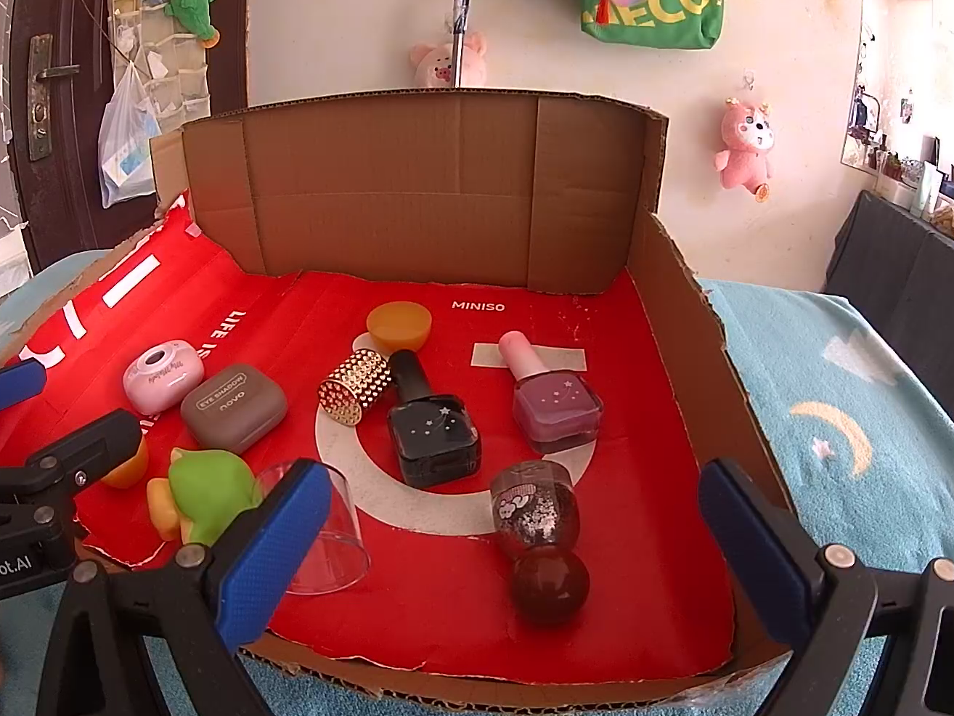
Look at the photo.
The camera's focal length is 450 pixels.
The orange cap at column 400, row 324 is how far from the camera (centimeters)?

About 24.5 centimeters from the camera.

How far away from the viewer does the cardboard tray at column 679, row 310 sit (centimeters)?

Roughly 18.9 centimeters.

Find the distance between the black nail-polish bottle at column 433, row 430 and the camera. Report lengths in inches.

It's about 6.9 inches away.

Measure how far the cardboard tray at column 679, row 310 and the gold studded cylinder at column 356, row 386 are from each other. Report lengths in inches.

5.9 inches

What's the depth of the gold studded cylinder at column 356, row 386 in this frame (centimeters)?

It's 19.2 centimeters away.

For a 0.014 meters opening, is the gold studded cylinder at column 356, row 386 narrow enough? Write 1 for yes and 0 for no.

0

